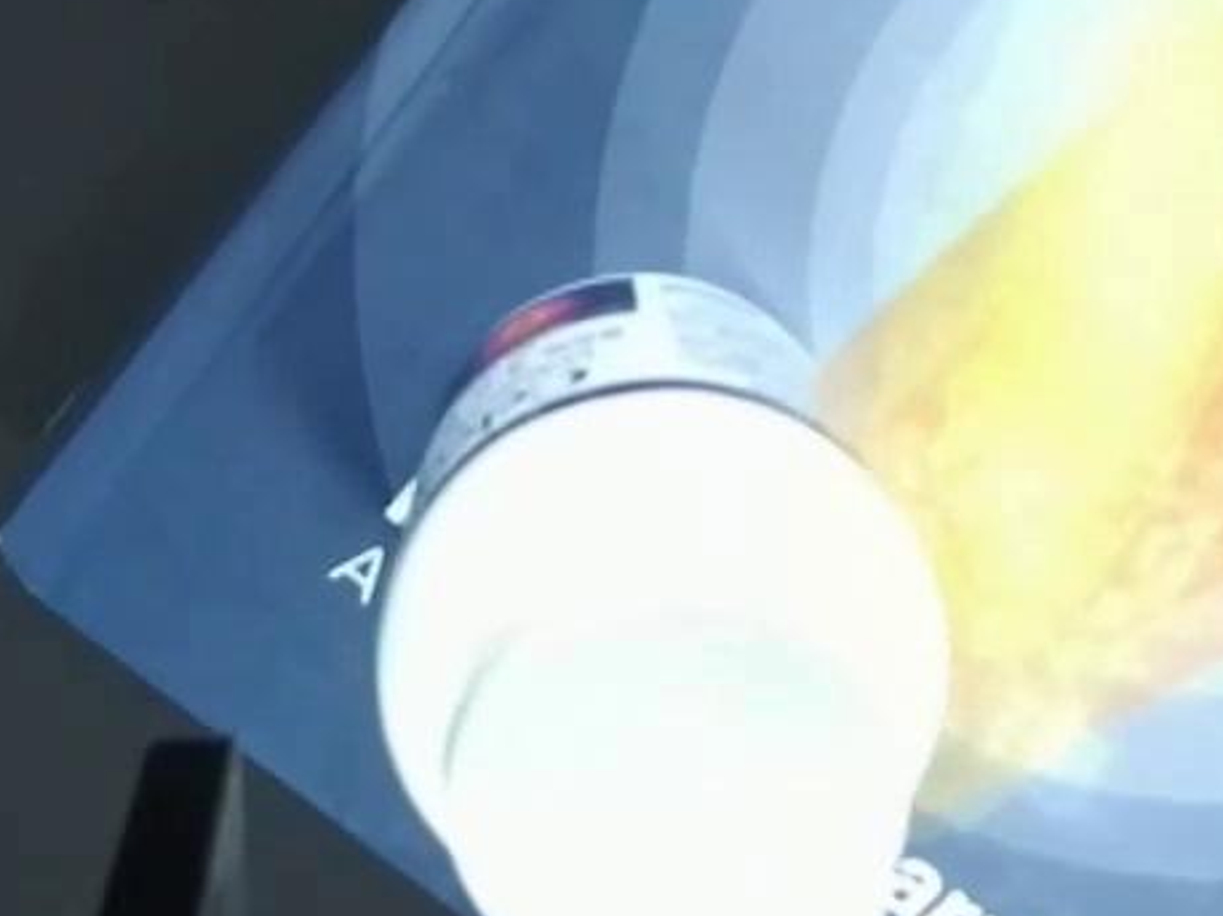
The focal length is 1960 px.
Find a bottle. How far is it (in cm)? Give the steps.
Position in the image: (668, 658)
Edge pixels: (393, 558), (939, 735)
Size in pixels = √((939 - 393)² + (735 - 558)²) = 574 px
True size ≈ 5.5 cm
Distance = focal length · true size / size in pixels = 1960 · 5.5 / 574 = 18.8 cm
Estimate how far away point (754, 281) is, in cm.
25.3
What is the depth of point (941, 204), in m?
0.248
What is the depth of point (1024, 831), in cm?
27.5
